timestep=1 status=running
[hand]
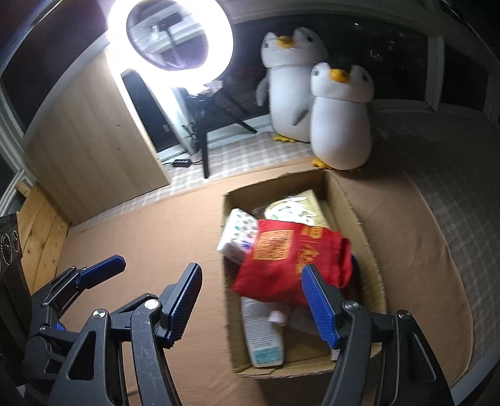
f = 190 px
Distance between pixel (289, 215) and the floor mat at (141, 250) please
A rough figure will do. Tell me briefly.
Somewhere around 32 cm.

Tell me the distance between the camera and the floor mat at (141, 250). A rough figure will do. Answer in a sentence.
That's 37 cm.

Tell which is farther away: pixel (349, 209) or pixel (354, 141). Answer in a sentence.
Pixel (354, 141) lies farther out.

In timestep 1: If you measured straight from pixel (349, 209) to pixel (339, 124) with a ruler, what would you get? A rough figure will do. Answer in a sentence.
I get 14 cm.

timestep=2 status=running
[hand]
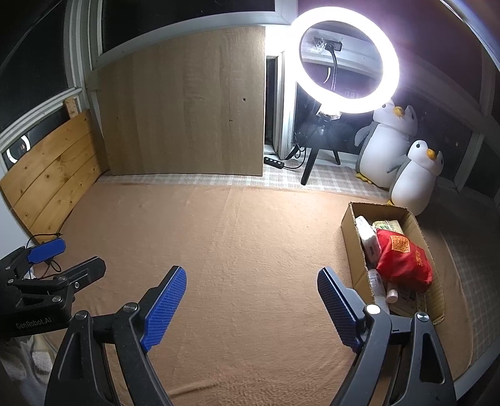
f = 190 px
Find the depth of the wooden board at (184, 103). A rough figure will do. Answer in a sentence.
The depth is 42 cm.

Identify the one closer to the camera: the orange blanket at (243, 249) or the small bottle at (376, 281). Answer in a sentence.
The small bottle is closer.

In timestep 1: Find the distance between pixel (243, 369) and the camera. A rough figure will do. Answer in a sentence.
The camera is 17 cm from pixel (243, 369).

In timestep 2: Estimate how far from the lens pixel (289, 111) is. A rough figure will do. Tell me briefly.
48 cm from the camera.

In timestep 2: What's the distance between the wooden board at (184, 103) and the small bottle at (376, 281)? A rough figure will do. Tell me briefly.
About 58 cm apart.

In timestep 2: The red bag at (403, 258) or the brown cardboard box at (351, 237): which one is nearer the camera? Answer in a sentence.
That would be the red bag.

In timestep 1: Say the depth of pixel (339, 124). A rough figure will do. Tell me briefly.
About 26 cm from the camera.

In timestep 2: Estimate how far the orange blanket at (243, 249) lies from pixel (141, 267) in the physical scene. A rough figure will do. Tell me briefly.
Somewhere around 21 cm.

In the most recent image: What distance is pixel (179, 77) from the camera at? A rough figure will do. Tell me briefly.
Looks like 38 cm.

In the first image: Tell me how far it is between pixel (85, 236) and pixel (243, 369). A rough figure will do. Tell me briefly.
Around 66 cm.

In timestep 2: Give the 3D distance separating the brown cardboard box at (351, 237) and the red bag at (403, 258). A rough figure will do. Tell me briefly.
11 cm

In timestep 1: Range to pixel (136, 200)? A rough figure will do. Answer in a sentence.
Its depth is about 49 cm.

